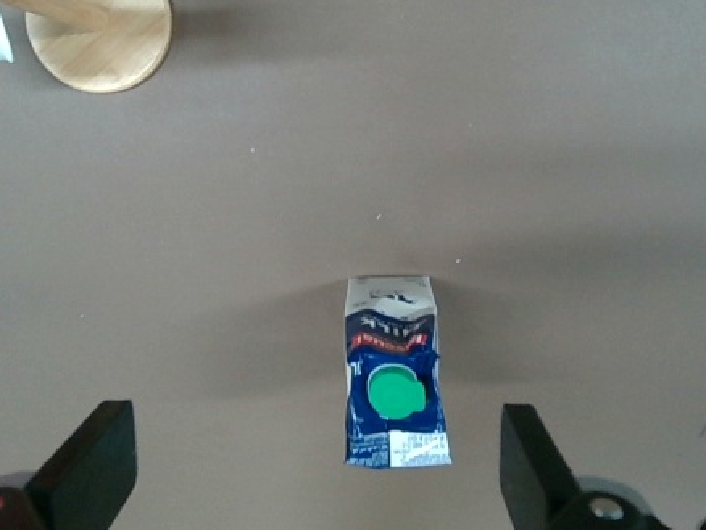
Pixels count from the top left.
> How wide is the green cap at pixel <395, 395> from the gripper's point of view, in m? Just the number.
0.035
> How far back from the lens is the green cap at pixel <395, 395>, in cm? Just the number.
38.8
